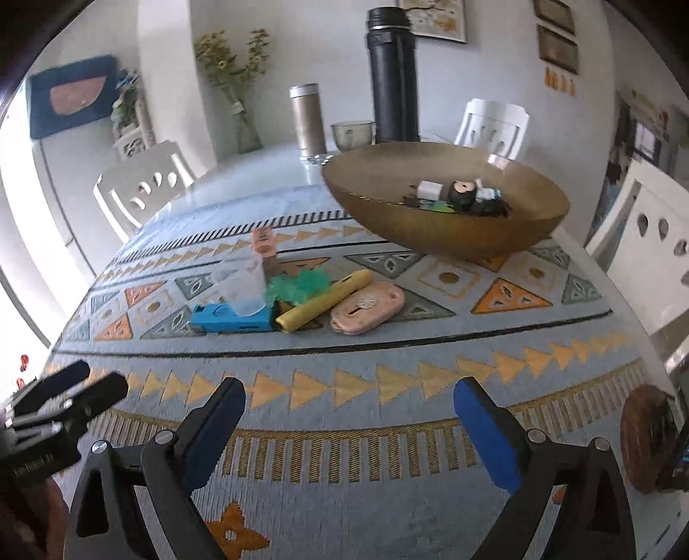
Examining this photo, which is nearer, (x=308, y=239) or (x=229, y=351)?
(x=229, y=351)

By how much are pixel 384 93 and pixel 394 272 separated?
47.0cm

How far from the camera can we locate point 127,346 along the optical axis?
0.19 metres

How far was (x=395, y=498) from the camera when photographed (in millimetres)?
105

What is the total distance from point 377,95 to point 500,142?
0.37 metres

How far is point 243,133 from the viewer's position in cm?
78.0

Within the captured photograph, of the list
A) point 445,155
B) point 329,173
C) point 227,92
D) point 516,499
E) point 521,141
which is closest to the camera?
point 516,499

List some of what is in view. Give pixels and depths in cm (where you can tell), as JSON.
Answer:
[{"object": "steel tumbler", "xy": [308, 121], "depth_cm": 50.1}, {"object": "pink oval case", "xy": [368, 308], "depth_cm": 18.6}, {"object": "small glass bowl", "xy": [353, 135]}, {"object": "black flask", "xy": [394, 78]}, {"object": "green tuft", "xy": [302, 282], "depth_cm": 18.5}, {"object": "yellow tube", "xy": [325, 300], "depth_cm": 18.7}]

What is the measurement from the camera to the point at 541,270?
21.4 cm

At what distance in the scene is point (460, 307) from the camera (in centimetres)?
19.2

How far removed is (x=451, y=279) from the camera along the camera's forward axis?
0.706 ft

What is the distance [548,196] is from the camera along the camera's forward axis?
8.35 inches

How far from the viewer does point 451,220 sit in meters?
0.16

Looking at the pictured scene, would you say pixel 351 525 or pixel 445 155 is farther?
pixel 445 155

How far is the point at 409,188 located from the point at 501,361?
0.847ft

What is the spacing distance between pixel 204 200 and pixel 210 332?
0.39m

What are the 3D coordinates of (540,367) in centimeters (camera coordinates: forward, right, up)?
(14.4, 13.3, -4.3)

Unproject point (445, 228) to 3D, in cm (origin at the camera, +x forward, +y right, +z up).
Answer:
(16.4, 6.5, 5.2)
